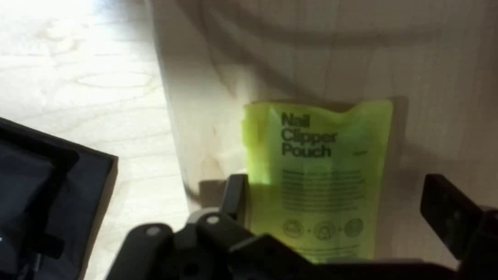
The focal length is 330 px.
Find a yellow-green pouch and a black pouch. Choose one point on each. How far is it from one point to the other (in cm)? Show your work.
Yellow-green pouch: pixel (317, 147), depth ≈ 14.3 cm
Black pouch: pixel (47, 178), depth ≈ 19.9 cm
Offset across the image ≈ 15.4 cm
Depth offset = 19.9 - 14.3 = 5.6 cm
Total distance = √(offset across the image² + depth offset²) = √(15.4² + 5.6²) = 16.4 cm
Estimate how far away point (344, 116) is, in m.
0.143
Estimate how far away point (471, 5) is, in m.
0.136
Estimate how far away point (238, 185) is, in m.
0.144
